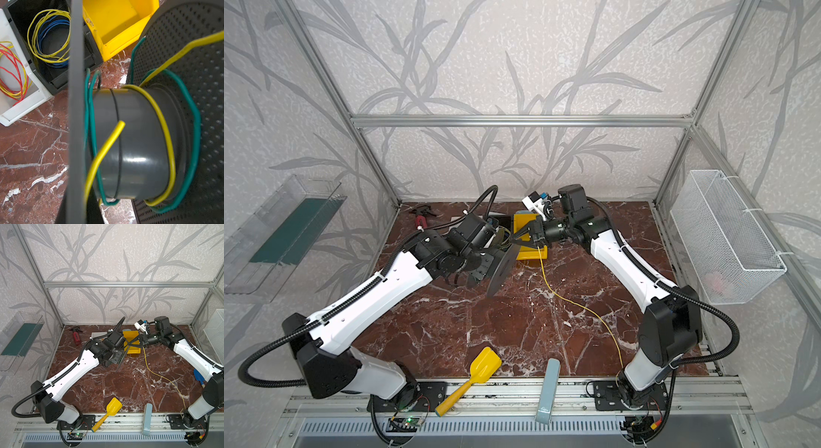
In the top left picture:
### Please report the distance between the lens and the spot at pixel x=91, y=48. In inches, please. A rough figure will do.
11 inches

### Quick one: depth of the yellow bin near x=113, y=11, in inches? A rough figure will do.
13 inches

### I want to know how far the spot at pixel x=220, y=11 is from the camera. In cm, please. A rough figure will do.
8 centimeters

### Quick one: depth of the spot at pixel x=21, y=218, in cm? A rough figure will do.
32 centimeters

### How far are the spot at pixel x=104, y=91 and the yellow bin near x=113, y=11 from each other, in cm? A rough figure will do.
29 centimeters

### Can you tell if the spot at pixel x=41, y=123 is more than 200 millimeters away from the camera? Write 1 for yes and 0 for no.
1

